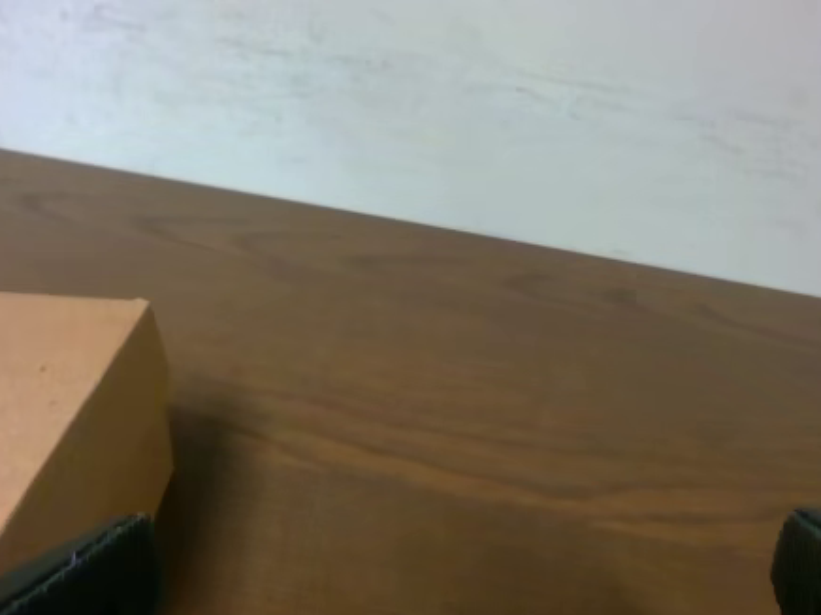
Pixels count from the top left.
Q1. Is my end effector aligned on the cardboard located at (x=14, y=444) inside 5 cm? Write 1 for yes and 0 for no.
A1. 0

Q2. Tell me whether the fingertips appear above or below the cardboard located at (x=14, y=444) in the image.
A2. below

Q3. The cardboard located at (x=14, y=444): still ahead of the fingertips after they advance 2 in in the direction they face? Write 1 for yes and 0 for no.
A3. 1

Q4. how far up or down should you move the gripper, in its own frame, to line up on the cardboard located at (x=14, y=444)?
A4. 3.1 cm down

